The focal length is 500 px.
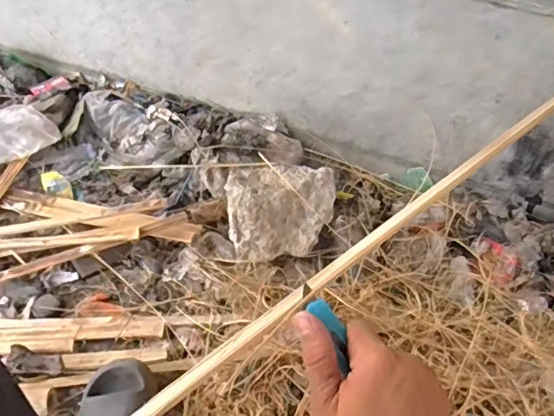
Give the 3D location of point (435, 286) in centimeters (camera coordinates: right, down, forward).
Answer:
(30.6, 15.2, 96.8)

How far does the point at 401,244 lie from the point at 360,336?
712 mm

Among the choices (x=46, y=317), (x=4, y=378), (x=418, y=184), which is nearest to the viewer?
(x=4, y=378)

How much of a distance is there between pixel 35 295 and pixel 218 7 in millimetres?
655

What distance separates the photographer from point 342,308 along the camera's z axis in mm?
908

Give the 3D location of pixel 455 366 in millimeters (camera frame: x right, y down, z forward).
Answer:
(305, 270, 852)

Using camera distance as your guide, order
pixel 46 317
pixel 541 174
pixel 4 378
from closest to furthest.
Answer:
1. pixel 4 378
2. pixel 46 317
3. pixel 541 174

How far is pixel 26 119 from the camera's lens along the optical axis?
1.10 meters

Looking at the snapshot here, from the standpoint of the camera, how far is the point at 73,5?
112.8 centimetres

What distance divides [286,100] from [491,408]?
0.72 meters

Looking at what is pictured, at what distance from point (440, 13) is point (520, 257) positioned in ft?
1.69

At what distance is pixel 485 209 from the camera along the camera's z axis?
1.06 meters

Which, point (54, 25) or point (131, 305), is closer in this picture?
point (131, 305)

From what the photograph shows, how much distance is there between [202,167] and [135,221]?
203mm

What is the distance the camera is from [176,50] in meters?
1.12

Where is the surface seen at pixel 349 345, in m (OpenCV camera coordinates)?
(0.050, 0.094, 0.341)

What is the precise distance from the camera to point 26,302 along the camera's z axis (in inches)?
34.56

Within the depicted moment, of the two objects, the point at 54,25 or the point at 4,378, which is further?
the point at 54,25

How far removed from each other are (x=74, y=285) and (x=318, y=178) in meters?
0.51

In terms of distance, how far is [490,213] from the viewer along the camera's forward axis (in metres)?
1.06

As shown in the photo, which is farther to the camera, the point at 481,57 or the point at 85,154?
the point at 85,154

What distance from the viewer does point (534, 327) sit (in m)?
0.87

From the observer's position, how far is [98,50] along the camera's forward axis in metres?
1.19
